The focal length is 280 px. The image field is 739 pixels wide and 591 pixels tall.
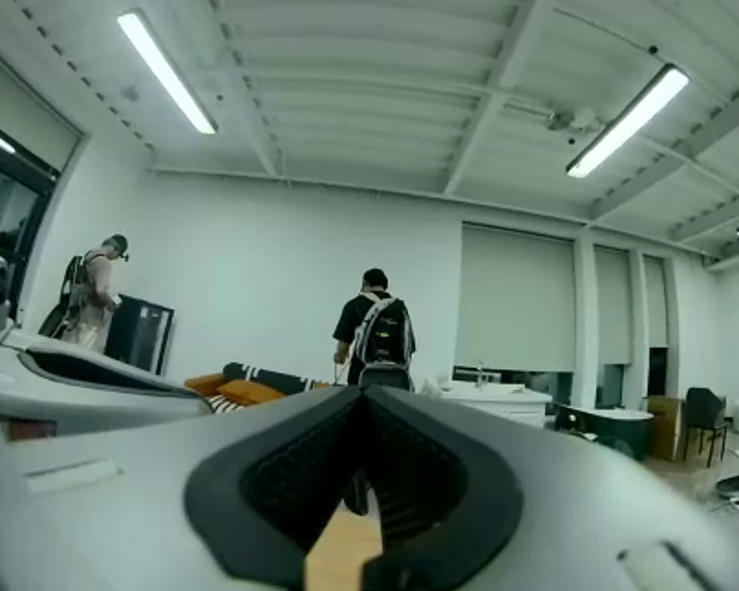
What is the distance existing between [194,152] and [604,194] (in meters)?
4.77

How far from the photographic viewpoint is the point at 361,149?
240.6cm

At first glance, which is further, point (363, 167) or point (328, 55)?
point (363, 167)

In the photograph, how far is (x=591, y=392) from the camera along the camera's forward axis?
100.83 inches

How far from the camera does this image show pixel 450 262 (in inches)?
108.52

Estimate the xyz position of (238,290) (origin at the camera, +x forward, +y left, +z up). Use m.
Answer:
(2.722, 1.361, 0.032)

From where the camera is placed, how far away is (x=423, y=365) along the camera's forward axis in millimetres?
2629

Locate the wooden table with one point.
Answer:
(339, 571)

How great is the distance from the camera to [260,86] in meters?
1.70

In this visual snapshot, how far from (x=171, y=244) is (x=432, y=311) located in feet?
9.94

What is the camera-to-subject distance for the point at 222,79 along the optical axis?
4.793ft

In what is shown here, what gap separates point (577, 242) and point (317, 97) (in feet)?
10.58

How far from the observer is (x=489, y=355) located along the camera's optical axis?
2730 millimetres

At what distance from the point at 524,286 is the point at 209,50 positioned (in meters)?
3.50

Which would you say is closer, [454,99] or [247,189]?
[454,99]

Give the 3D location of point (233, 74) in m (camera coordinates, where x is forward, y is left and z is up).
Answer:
(1.477, 0.998, 1.571)

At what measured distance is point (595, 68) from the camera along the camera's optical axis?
106.4 cm

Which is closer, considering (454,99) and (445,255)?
(454,99)
